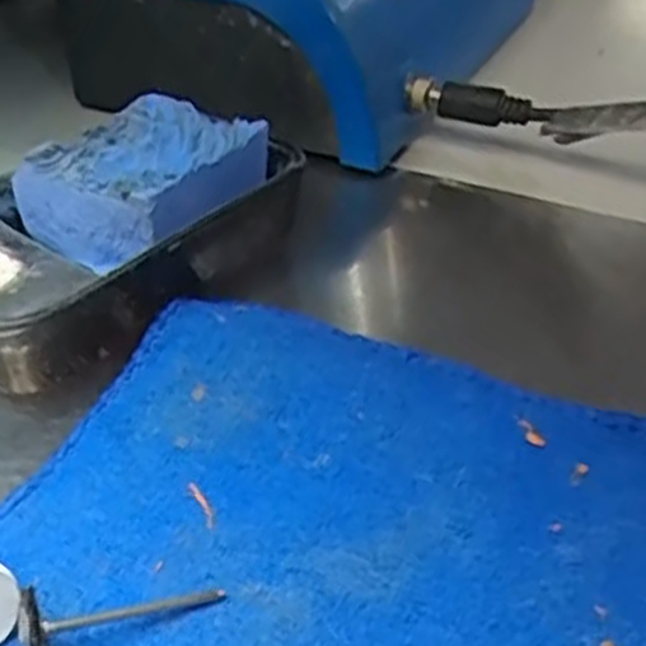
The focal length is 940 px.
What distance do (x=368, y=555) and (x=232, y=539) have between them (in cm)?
3.1

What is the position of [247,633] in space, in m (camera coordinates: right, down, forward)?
(-0.016, 0.064, 0.195)

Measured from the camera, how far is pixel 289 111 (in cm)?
37.2

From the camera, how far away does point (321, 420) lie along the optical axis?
245 mm

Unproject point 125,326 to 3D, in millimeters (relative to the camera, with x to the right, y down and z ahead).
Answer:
(-57, 1, 269)

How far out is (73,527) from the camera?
0.22 meters

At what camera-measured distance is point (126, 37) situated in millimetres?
386

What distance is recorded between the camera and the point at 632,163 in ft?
1.25

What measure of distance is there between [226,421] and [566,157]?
205 mm

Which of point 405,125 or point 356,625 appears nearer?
point 356,625

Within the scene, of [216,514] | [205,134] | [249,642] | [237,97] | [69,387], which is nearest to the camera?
[249,642]

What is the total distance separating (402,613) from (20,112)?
1.027ft

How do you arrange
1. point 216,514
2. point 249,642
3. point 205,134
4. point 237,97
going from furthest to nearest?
point 237,97
point 205,134
point 216,514
point 249,642

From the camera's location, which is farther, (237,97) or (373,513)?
(237,97)

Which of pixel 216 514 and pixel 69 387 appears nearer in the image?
pixel 216 514

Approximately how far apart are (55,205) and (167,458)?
0.10 metres

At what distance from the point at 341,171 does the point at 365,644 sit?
0.22m

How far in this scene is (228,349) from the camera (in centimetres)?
26.0

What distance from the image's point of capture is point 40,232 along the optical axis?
0.964 feet

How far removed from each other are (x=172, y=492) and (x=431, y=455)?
0.07 meters

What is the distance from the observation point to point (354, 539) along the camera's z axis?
216mm

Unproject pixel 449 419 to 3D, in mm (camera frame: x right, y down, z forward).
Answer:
(33, 25, 250)

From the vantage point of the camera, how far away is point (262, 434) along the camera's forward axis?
241 millimetres
